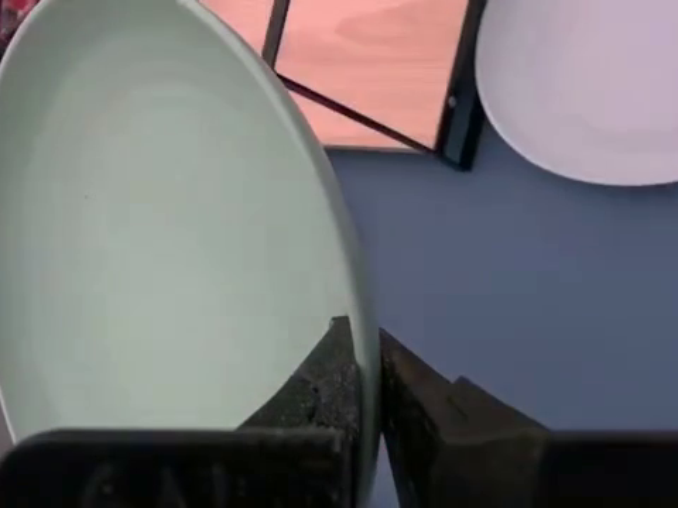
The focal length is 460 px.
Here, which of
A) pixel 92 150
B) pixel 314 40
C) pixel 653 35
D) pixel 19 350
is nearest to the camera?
pixel 92 150

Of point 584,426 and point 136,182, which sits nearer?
point 136,182

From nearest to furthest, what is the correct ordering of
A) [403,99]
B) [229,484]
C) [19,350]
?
[229,484] < [19,350] < [403,99]

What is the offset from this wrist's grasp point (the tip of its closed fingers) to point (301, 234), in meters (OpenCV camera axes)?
(-0.014, -0.024, 0.006)

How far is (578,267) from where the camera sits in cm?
27.4

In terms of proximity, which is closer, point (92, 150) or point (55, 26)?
point (55, 26)

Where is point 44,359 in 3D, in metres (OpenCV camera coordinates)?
(-0.124, 0.044, 0.184)

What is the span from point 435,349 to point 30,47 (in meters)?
0.28

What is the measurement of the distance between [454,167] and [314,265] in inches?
9.52

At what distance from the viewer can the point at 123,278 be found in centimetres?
16.6

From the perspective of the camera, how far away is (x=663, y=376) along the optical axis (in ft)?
0.79

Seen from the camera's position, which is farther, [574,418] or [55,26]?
[574,418]

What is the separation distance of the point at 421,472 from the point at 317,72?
367 mm

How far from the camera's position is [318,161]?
0.279 ft

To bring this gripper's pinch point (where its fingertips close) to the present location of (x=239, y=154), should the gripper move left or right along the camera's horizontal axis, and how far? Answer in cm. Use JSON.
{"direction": "left", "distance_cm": 3.1}

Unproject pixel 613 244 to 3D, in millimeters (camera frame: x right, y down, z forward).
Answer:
(153, -5, 263)

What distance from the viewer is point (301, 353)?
4.85 inches

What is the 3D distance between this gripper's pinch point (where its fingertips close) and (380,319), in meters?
0.26

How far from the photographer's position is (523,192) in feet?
0.99

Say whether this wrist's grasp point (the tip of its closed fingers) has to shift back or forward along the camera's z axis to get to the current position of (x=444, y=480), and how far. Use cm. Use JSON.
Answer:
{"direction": "back", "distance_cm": 5.1}

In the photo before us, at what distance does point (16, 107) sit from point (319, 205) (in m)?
0.14

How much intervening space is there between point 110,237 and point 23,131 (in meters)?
0.05

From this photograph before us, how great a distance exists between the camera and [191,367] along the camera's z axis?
15.4 cm

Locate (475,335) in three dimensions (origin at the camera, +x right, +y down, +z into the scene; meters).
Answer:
(0.090, 0.054, 0.310)

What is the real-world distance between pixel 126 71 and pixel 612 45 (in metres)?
0.27

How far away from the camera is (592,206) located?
0.27 meters

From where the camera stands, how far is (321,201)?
84mm
